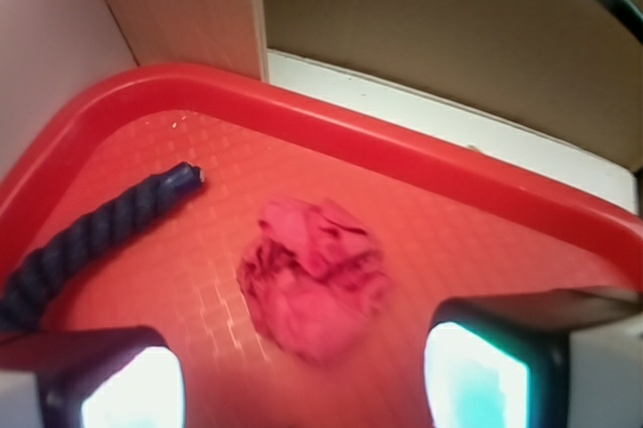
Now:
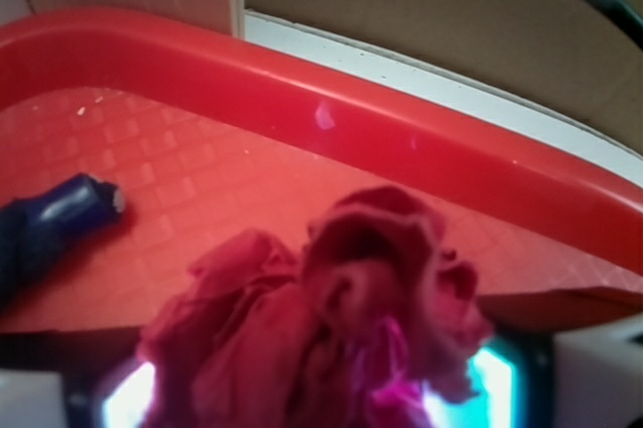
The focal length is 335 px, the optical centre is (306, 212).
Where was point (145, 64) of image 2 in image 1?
[211, 97]
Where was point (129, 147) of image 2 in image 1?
[203, 146]
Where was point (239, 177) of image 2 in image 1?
[265, 163]
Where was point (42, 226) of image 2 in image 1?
[168, 187]
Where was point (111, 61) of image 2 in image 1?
[191, 95]
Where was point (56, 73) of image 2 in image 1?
[158, 102]
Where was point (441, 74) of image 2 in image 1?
[404, 91]
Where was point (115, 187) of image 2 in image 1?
[200, 168]
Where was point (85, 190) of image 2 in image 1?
[186, 169]
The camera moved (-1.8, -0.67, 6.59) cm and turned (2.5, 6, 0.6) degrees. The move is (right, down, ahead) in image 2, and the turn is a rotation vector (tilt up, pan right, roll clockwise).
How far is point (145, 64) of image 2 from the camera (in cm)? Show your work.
Same point in image 1: (211, 97)
Lens distortion: small
Without the rotation = (211, 97) rotated by (-2.5, -6, -0.6) degrees = (172, 110)
Disparity in y = 110 - 64 = 46 px
Pixels from centre = 110 - 212 = -102 px
Depth = (focal length * move down - pixels from centre * move ahead) / disparity = (335 * (-0.67) - (-102) * 6.59) / 46 = (-224.45 - (-672.18)) / 46 = 447.73 / 46 = 9.7 cm
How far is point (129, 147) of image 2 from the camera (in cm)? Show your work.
Same point in image 1: (203, 146)
Lens distortion: small
Without the rotation = (203, 146) rotated by (-2.5, -6, -0.6) degrees = (164, 160)
Disparity in x = 164 - 129 = 35 px
Pixels from centre = 164 - 306 = -142 px
Depth = (focal length * move right - pixels from centre * move ahead) / disparity = (335 * (-1.8) - (-142) * 6.59) / 35 = (-603 - (-935.78)) / 35 = 332.78 / 35 = 9.5 cm
